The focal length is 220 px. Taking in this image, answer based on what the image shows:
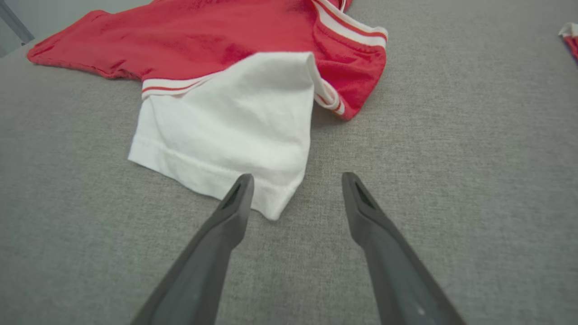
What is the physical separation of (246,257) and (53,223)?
131mm

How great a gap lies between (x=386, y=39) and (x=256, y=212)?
142 mm

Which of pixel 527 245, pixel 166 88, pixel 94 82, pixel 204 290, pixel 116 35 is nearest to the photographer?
pixel 204 290

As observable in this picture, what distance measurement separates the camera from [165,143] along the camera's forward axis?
0.142m

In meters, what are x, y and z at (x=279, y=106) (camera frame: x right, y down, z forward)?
(-0.005, -0.030, 0.120)

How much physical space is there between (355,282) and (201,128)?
0.118 meters

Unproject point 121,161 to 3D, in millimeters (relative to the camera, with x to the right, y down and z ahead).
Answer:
(-115, 0, 151)

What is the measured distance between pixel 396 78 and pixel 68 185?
0.805ft

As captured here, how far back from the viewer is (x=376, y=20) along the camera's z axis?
22.3 cm

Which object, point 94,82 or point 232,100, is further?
point 94,82

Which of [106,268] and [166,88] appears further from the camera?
[166,88]

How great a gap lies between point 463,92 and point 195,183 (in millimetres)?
188

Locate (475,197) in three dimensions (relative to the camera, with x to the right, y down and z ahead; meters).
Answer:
(0.097, 0.019, 0.113)

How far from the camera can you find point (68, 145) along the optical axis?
0.551 feet

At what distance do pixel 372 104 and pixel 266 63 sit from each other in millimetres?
79

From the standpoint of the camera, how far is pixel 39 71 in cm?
25.4

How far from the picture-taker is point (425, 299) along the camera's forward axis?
0.180ft

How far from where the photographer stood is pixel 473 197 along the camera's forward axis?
0.113 m

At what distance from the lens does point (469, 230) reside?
10.5 cm

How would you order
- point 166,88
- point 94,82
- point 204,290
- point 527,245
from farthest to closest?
point 94,82 → point 166,88 → point 527,245 → point 204,290

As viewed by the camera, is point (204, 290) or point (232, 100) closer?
point (204, 290)

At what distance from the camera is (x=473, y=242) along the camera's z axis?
4.05 inches

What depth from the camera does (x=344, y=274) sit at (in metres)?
0.103
